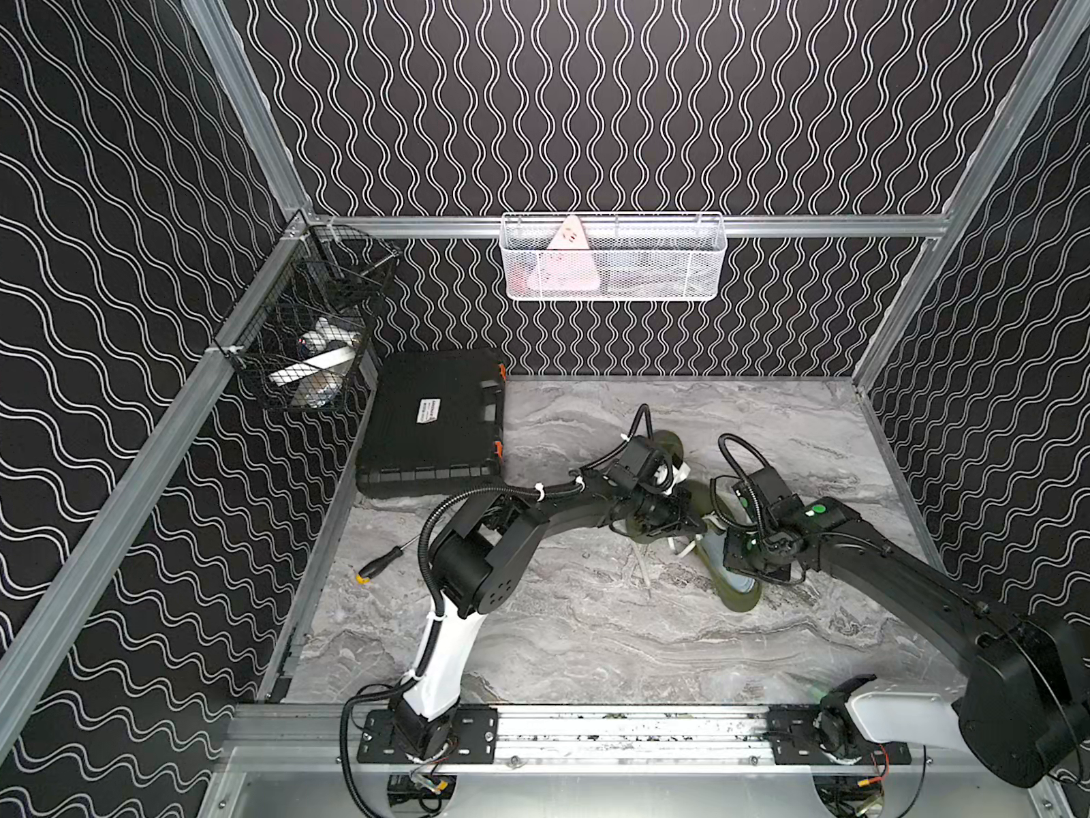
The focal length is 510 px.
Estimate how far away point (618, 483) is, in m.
0.765
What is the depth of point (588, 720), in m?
0.786
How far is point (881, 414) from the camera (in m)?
1.207
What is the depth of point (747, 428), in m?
1.147
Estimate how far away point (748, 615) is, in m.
0.872
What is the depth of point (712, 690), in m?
0.802
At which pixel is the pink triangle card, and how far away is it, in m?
(563, 266), 0.884 m
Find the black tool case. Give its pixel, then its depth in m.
(437, 422), 1.059 m
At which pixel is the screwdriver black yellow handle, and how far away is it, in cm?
(364, 577), 90.3 cm
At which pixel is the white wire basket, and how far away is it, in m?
(535, 270), 0.897 m
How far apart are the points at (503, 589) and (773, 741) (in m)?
0.506
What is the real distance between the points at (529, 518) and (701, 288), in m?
0.575
